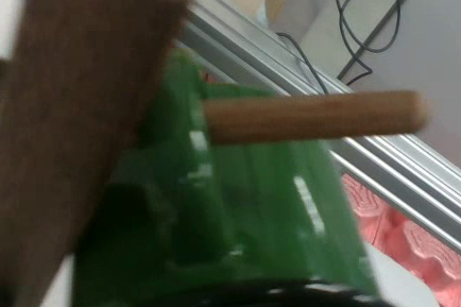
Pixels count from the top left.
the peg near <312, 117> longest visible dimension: 0.044 m
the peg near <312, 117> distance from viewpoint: 0.126 m
